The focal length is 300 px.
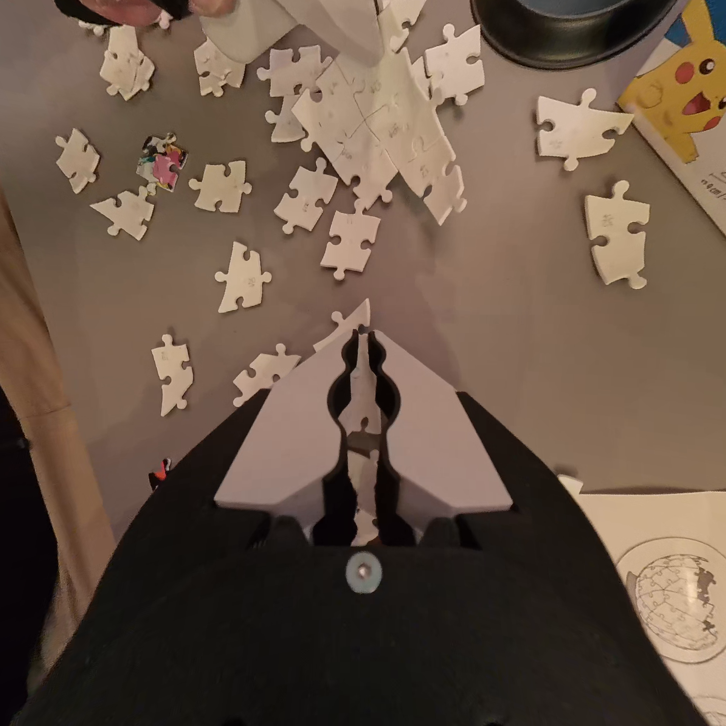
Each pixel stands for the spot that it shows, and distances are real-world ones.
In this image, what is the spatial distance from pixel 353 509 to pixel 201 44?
0.280 m

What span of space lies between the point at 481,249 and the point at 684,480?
134mm

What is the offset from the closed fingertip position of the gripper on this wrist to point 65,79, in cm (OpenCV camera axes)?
(-19.6, -17.1, 4.8)

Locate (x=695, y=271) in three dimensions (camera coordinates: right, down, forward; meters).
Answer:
(0.143, -0.039, 0.131)

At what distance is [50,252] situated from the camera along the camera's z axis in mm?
203

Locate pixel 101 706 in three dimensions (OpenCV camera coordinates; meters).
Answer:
(-0.032, 0.042, 0.037)

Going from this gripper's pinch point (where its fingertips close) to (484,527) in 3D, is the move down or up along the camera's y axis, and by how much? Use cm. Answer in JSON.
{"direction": "down", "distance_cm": 4.7}

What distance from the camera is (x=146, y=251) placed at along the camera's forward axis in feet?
0.615

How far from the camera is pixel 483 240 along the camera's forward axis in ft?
0.488

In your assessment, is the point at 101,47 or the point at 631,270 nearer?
the point at 631,270

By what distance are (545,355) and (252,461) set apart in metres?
0.135

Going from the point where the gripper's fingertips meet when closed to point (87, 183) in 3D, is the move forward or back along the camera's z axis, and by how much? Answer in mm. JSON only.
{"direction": "forward", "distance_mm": 45}

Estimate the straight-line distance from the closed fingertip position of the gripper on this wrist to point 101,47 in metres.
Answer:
0.254

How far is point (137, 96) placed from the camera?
189mm

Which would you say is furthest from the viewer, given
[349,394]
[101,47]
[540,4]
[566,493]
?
[101,47]

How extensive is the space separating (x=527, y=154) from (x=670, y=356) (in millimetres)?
112

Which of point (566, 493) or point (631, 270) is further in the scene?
point (631, 270)

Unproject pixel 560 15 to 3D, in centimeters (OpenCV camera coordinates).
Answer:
(8.5, -14.9, 13.0)

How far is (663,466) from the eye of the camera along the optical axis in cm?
13.3

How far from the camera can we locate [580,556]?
5.6cm

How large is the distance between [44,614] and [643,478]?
1.247 feet

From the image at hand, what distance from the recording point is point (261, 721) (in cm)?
3.6

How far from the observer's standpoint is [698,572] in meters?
0.129

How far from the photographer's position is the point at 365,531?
0.157 m

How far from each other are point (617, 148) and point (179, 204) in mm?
230

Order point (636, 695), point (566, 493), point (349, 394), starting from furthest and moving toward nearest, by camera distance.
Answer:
point (349, 394) > point (566, 493) > point (636, 695)

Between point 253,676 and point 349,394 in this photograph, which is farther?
point 349,394
